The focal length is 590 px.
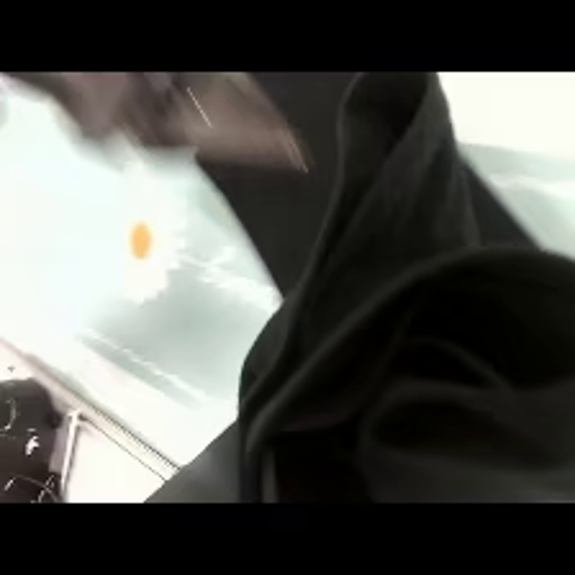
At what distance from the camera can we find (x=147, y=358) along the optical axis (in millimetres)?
584

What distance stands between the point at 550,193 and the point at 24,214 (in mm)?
604

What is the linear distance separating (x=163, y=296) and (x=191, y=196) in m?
0.10

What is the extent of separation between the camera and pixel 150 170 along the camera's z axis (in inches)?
23.00

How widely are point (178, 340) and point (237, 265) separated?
0.327ft

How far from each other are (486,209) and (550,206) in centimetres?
3.5

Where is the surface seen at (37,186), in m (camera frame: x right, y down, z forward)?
(-0.260, -0.163, 0.720)

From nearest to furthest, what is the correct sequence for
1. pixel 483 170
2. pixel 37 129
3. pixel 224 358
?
1. pixel 483 170
2. pixel 224 358
3. pixel 37 129

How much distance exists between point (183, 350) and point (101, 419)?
14.9cm

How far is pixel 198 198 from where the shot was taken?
539 mm

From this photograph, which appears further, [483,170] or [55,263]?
[55,263]

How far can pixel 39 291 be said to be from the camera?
71.2cm

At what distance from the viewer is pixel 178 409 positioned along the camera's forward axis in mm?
555

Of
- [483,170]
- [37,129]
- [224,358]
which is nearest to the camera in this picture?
[483,170]

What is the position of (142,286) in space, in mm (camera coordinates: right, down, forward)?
(-108, -33, 590)

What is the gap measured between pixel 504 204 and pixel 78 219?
461 millimetres

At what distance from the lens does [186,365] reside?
54.9 cm

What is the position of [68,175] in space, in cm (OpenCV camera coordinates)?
(-20.9, -16.5, 67.7)

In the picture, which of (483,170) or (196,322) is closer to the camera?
(483,170)

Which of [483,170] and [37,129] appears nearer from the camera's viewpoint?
[483,170]

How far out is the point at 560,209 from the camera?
0.35 metres

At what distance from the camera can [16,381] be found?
713 mm

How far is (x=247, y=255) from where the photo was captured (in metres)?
0.50
